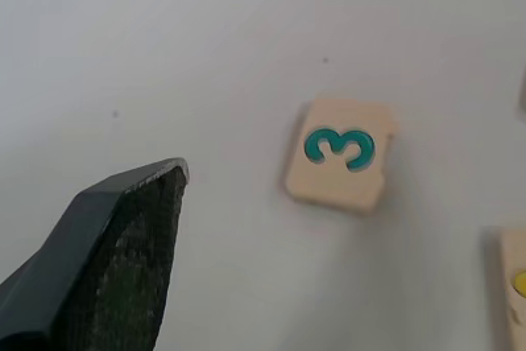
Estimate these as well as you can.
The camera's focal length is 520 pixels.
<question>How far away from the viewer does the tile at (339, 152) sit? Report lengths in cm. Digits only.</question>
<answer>15.5</answer>
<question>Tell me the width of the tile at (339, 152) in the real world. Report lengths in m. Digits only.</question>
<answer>0.027</answer>
